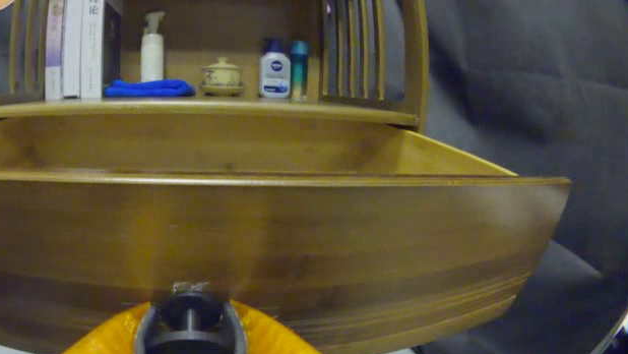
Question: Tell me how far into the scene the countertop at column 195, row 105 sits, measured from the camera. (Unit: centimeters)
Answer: about 30.3 centimeters

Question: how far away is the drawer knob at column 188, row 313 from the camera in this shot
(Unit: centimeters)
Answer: about 11.2 centimeters

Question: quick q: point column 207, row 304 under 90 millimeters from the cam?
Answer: no

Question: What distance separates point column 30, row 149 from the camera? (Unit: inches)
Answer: about 11.4 inches

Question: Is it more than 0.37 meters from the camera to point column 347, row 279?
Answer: no

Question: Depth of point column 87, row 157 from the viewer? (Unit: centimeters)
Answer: about 32.2 centimeters

